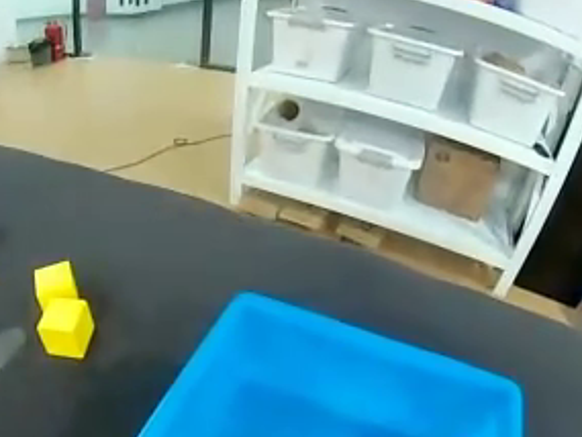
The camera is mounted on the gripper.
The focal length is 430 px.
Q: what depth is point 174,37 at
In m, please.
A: 3.19m
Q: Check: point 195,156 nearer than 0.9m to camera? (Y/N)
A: N
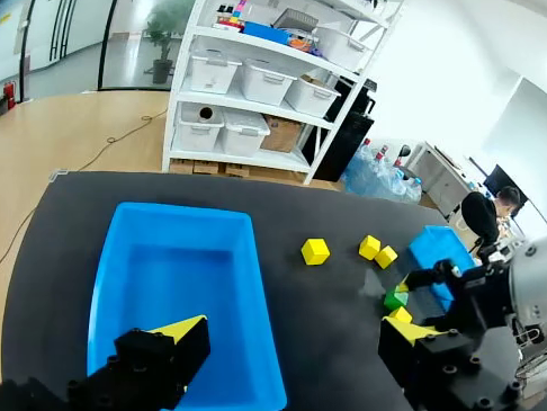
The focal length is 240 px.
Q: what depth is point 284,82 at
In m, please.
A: 1.31m
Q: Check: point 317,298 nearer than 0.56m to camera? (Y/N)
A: Y
